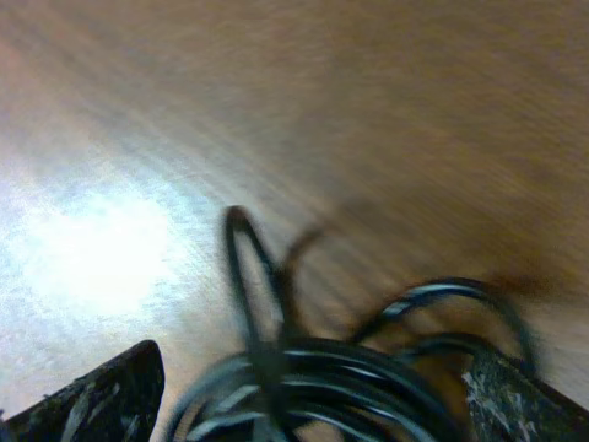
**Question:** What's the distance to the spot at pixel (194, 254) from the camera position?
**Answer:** Close to 18.4 cm.

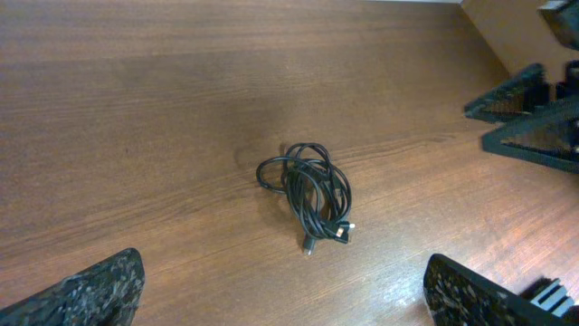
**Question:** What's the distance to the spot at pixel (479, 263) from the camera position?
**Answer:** Close to 52.5 cm.

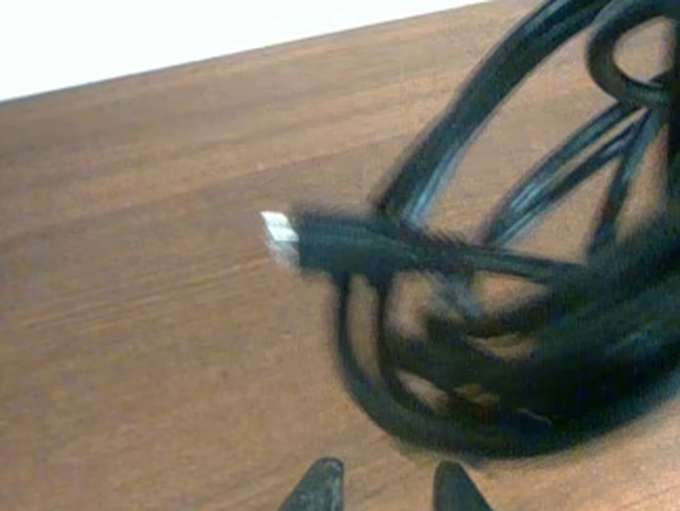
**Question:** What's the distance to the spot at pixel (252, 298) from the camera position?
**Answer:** Close to 50.1 cm.

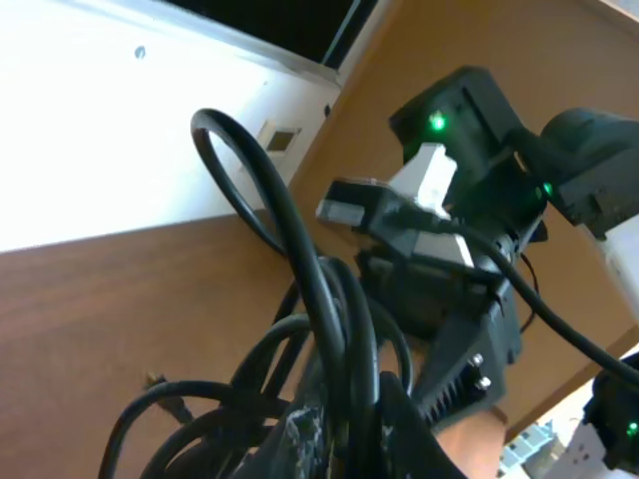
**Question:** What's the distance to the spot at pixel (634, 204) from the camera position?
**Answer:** Close to 25.3 cm.

